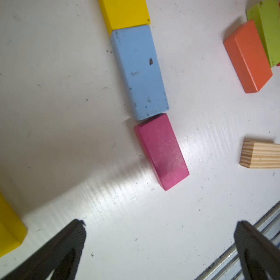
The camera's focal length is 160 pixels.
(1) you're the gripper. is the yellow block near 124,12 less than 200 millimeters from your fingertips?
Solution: yep
